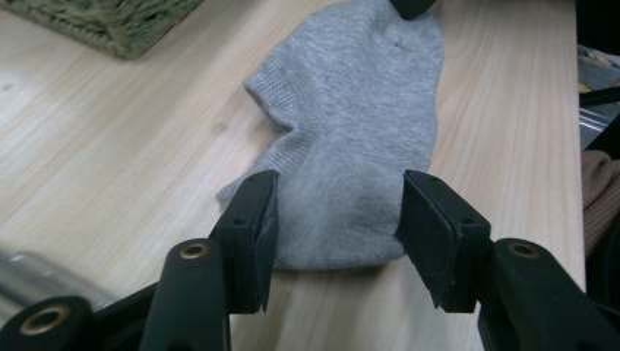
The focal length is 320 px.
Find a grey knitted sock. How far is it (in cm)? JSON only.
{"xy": [341, 87], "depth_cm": 12.4}
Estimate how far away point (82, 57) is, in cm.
13.6
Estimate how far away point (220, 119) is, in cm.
13.1
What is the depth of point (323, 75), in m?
0.124
